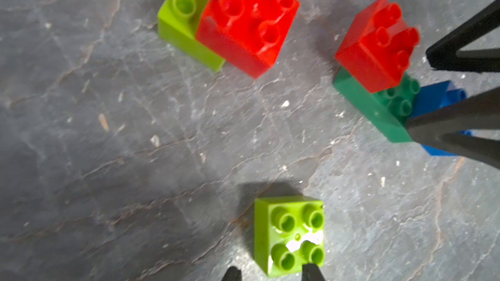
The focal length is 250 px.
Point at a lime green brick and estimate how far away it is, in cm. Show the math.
Position in the image: (288, 217)
Edge pixels: (254, 237), (323, 235)
Apparent span = sqrt((323 - 254)^2 + (237 - 235)^2) = 69 px
Actual span: about 3.5 cm
Depth = focal length * actual span / apparent span = 250 * 3.5 / 69 = 12.7 cm
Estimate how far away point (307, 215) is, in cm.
12.0
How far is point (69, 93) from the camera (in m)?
0.102
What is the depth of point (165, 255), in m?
0.114
